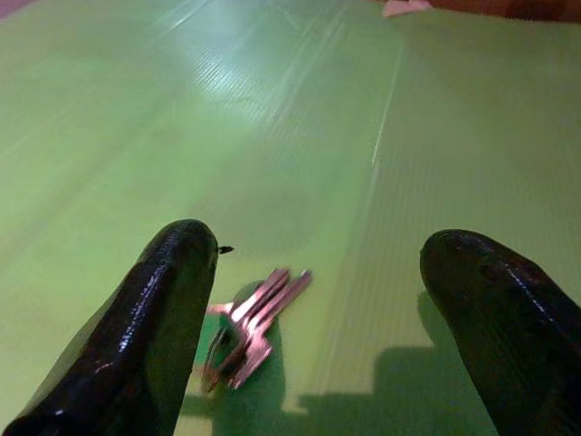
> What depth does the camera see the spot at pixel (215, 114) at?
23.3 centimetres
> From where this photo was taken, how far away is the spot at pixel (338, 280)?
15.0 centimetres
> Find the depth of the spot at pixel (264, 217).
17.3 centimetres
